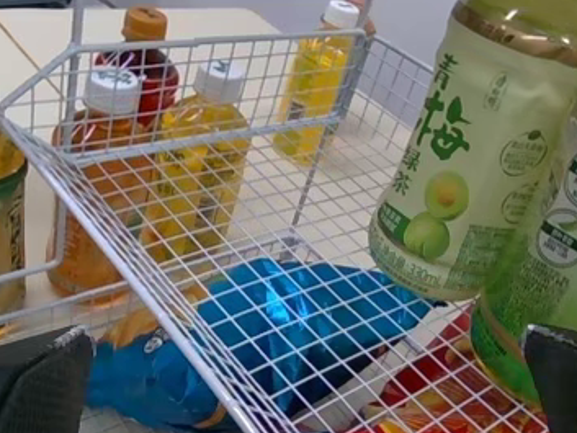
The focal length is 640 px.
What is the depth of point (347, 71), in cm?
36.2
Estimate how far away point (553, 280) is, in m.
0.203
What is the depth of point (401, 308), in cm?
33.3
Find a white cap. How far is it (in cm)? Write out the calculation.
Position in the image: (218, 79)
Endpoints: (197, 75), (243, 86)
Span in pixels = √((243 − 197)² + (86 − 75)²) = 47 px
True span ≈ 2.8 cm
Distance from the camera = focal length × true span / span in pixels = 640 × 2.8 / 47 = 38.1 cm
